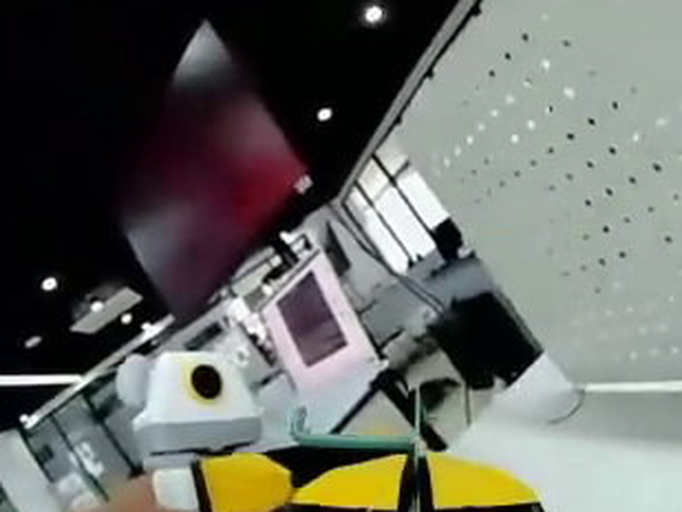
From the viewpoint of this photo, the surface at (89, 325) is 528.4 cm away.
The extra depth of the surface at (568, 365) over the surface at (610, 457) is 13.8 cm.
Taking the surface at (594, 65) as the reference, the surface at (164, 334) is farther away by 561.2 cm.
